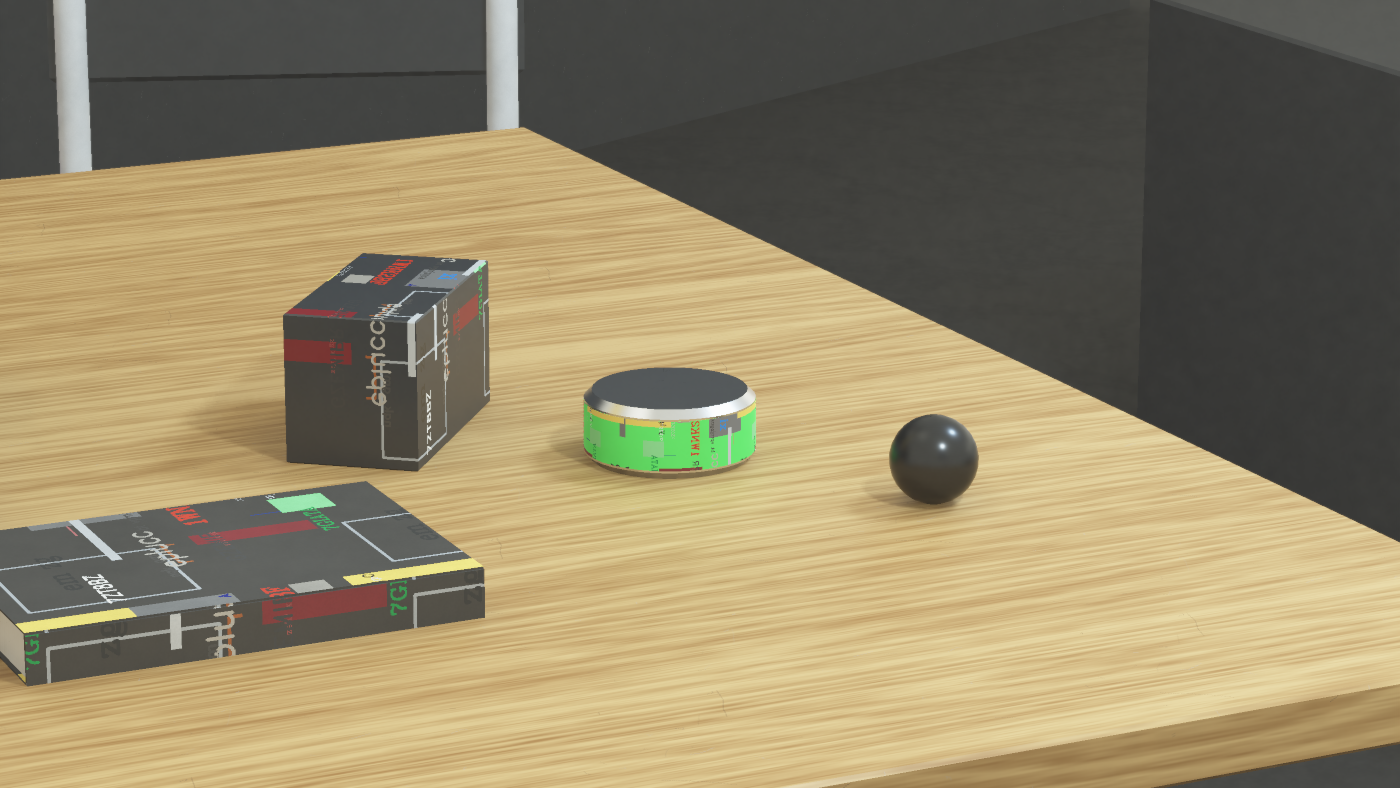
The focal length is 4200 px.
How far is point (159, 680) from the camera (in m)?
1.763
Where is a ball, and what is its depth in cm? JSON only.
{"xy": [933, 459], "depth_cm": 197.9}
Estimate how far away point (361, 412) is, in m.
2.051
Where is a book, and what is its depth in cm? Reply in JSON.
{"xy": [223, 581], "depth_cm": 181.6}
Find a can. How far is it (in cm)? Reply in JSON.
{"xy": [669, 422], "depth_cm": 203.0}
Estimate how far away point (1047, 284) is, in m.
5.235
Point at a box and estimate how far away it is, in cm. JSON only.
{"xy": [386, 361], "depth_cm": 204.1}
